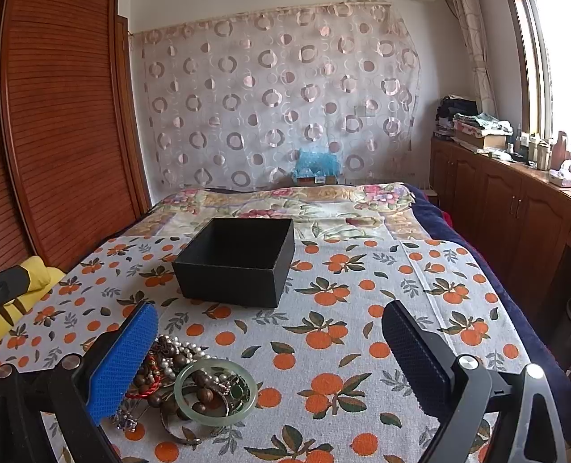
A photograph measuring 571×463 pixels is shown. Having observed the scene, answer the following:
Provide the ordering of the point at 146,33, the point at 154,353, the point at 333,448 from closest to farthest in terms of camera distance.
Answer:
the point at 333,448 < the point at 154,353 < the point at 146,33

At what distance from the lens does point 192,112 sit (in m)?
2.00

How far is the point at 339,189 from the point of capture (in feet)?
4.80

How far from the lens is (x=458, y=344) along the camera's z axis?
229 mm

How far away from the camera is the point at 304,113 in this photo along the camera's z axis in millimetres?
2004

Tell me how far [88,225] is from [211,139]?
4.464ft

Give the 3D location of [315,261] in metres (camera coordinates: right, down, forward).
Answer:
(0.043, 0.043, 0.396)

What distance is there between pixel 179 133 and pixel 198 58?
0.66m

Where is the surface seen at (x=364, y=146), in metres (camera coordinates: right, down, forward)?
(0.628, -0.671, 2.042)

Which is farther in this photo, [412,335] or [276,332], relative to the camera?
[276,332]

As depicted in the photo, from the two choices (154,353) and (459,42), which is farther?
(459,42)

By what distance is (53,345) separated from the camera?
239mm

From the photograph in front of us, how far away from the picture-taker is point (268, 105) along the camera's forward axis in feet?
6.48

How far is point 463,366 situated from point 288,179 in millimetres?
2194

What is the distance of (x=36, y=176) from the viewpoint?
0.67 meters

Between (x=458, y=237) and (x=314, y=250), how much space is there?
0.86m

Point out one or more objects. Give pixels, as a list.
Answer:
- pale green bangle [215, 391]

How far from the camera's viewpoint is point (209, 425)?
16.8cm
